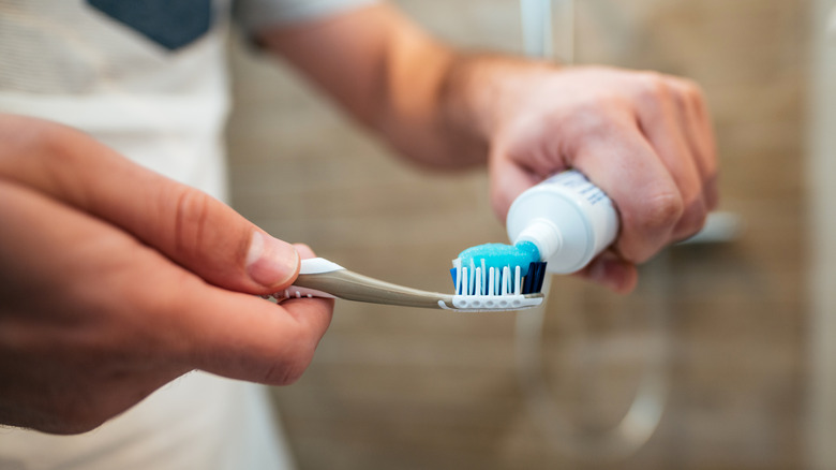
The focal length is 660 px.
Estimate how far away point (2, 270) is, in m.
0.134
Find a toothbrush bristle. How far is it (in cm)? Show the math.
Position in the image: (496, 279)
Endpoints: (452, 279), (543, 279)
Size in pixels = 543 − 452 = 91 px
Physical size ≈ 2.9 cm
Depth = focal length × physical size / size in pixels = 660 × 2.9 / 91 = 21.0 cm
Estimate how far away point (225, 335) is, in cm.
15.9
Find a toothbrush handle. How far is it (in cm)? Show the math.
Position in the image: (364, 289)
Endpoints: (296, 280), (450, 302)
Size in pixels = √((450 − 296)² + (302 − 280)²) = 156 px
Physical size ≈ 4.6 cm
Depth = focal length × physical size / size in pixels = 660 × 4.6 / 156 = 19.5 cm
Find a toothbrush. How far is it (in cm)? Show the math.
Position in the image: (394, 294)
Endpoints: (272, 294), (540, 300)
Size in pixels = √((540 − 272)² + (300 − 294)²) = 268 px
Physical size ≈ 7.8 cm
Depth = focal length × physical size / size in pixels = 660 × 7.8 / 268 = 19.2 cm
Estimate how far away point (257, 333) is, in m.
0.162
